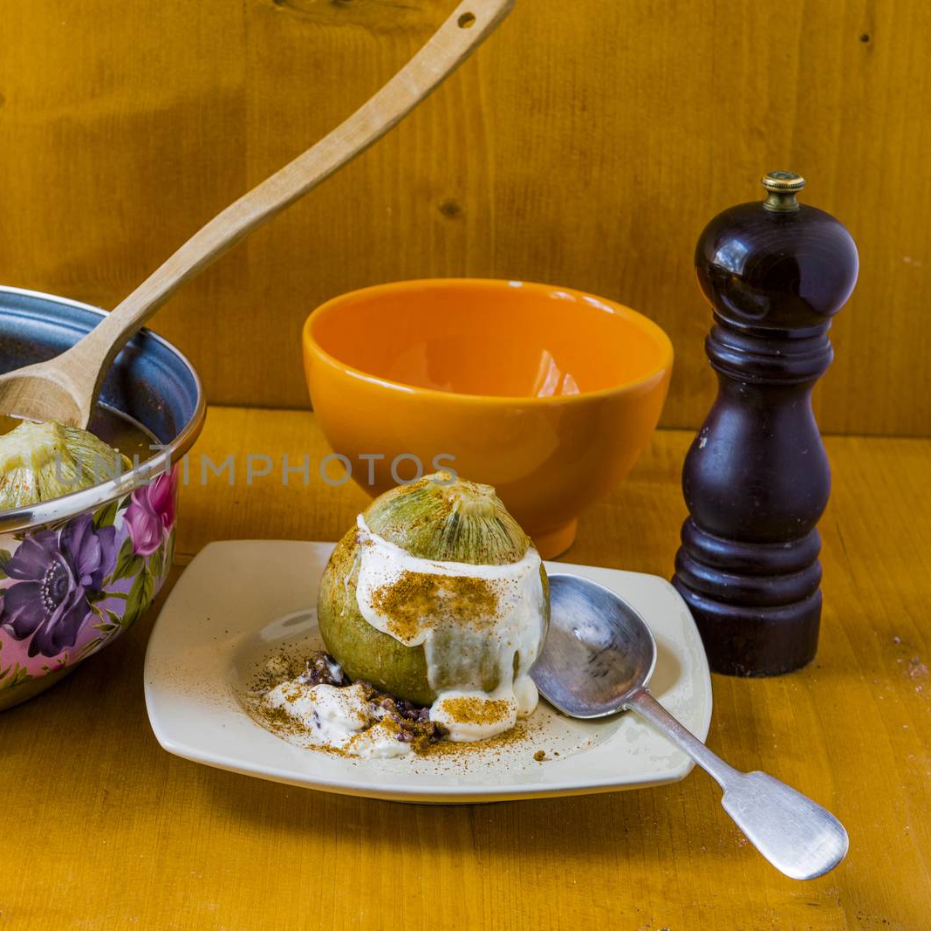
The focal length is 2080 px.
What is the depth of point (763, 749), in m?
0.809
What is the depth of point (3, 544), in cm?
74.3
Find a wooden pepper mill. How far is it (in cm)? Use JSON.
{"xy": [762, 432], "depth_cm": 82.5}
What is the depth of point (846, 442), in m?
1.092
